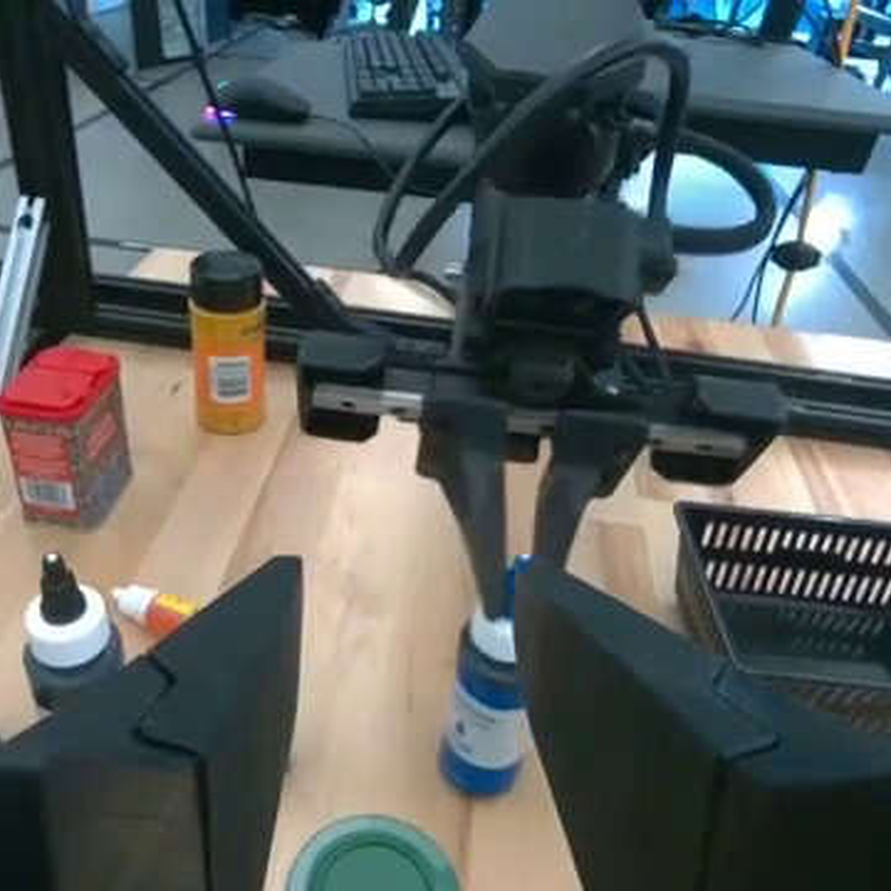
Q: the red box @ 63,407 how wide
[cm] Just the number.
A: 6.6
Q: The bottle @ 73,654 is how far from the camera in cm? Just the number.
A: 27.6
Q: Give me the direct distance from the green-lidded jar @ 370,852 to the red box @ 63,407. [cm] Just the number.
A: 28.3
Q: Before I go further, how long is the red box @ 63,407 in cm? Just the number.
A: 10.0
Q: Could you estimate how far the green-lidded jar @ 370,852 is from the camera in cm? Just the number.
A: 20.5
